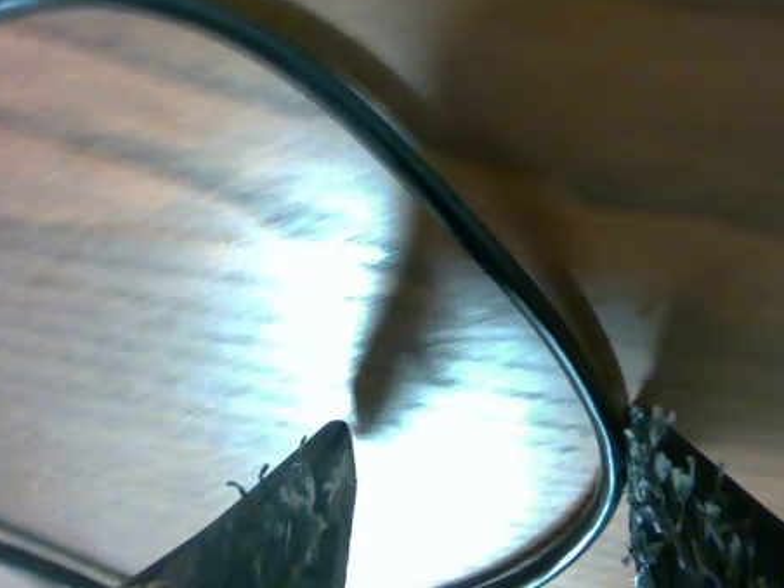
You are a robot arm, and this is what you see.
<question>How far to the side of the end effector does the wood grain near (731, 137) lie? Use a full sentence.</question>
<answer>Compared with the fingertips, the wood grain near (731, 137) sits off to the side by 1.3 inches right.</answer>
